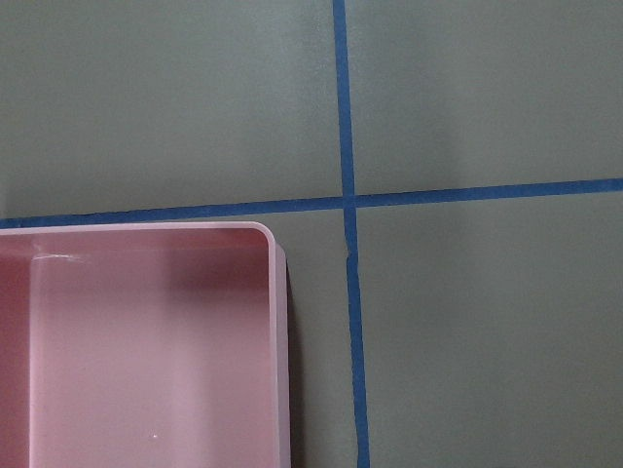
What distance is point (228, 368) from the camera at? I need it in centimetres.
37.3

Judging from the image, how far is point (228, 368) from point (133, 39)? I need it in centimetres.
29.8

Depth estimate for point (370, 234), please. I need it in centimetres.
37.2

